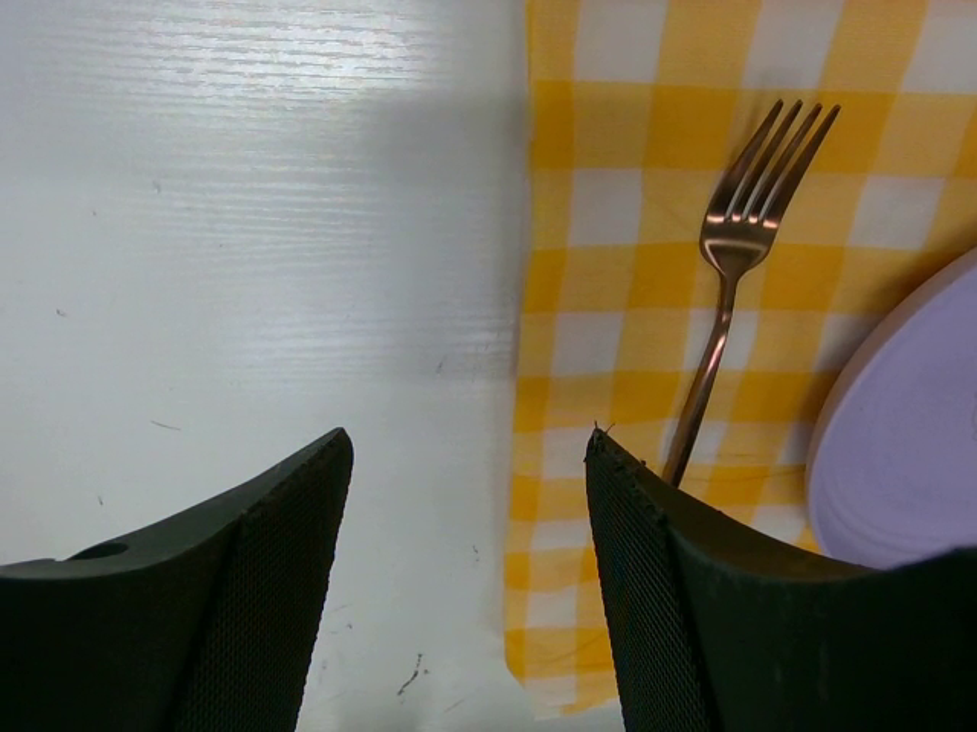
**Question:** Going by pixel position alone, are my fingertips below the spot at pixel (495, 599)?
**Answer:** no

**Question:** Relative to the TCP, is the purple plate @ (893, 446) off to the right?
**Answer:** yes

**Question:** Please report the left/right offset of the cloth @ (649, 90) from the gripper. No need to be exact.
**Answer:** right 55 mm

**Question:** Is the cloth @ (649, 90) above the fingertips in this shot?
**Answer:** yes

